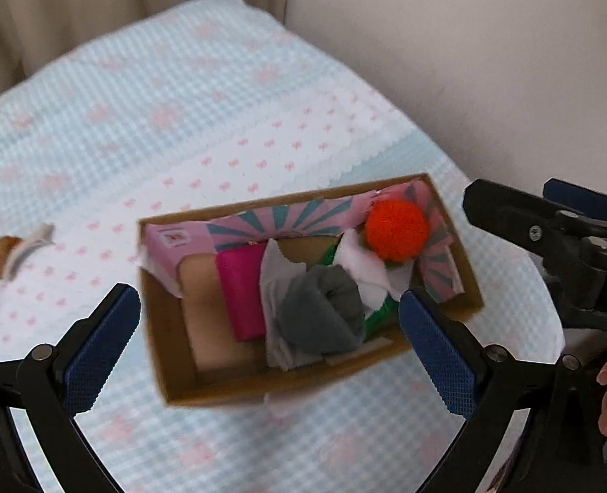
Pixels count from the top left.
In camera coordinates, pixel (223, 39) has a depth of 47 cm.
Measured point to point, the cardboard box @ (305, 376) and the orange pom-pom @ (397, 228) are 18 cm apart.
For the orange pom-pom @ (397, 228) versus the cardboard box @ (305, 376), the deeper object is the orange pom-pom.
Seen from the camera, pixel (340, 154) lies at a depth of 43 cm.
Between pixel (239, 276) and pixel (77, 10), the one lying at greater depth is pixel (77, 10).
